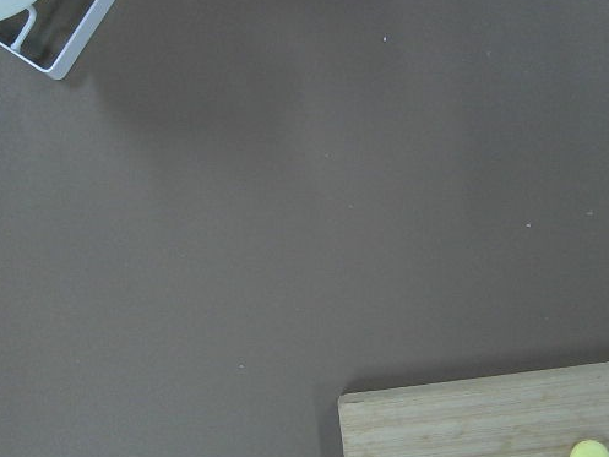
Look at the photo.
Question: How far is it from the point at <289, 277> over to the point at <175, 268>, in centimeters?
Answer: 6.5 centimeters

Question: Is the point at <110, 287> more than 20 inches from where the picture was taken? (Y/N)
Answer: N

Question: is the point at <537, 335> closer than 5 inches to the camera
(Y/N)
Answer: N

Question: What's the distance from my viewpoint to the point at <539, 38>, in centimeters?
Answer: 32.7 centimeters

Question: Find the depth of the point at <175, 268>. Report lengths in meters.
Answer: 0.326 meters

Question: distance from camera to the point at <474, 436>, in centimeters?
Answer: 29.9 centimeters

